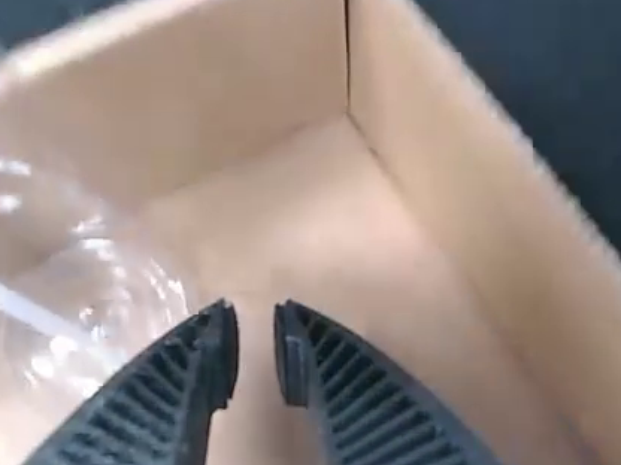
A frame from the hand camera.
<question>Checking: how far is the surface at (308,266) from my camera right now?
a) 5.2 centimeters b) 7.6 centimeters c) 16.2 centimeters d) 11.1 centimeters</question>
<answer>c) 16.2 centimeters</answer>
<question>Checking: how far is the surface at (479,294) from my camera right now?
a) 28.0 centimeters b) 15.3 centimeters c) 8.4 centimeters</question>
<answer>b) 15.3 centimeters</answer>
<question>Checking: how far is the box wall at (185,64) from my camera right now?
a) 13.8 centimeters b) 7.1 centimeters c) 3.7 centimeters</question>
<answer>a) 13.8 centimeters</answer>
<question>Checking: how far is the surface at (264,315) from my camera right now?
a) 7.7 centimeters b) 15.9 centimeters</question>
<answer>b) 15.9 centimeters</answer>
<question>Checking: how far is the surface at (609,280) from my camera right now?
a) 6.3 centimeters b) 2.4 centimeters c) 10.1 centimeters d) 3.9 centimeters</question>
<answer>c) 10.1 centimeters</answer>
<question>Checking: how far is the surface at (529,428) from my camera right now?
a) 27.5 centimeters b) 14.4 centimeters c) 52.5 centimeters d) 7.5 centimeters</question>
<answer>b) 14.4 centimeters</answer>
